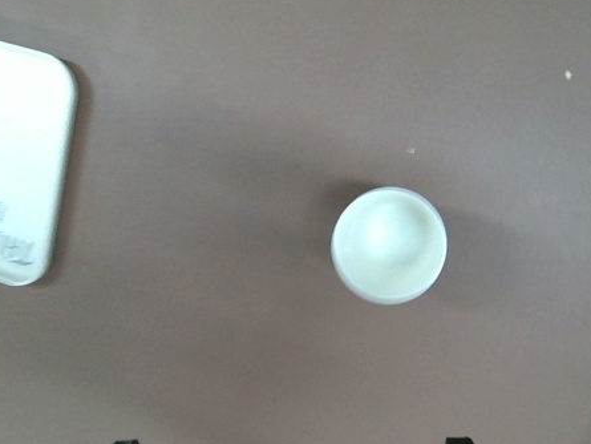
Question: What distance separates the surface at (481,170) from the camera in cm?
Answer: around 39.8 centimeters

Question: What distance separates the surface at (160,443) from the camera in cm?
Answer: around 49.2 centimeters

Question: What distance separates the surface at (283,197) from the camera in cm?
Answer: around 44.3 centimeters

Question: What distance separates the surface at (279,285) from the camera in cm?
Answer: around 44.9 centimeters

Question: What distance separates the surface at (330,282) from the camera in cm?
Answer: around 43.6 centimeters

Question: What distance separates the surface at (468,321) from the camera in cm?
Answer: around 40.7 centimeters

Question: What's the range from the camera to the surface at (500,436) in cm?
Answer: around 40.5 centimeters

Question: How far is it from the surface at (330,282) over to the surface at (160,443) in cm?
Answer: around 23.6 centimeters

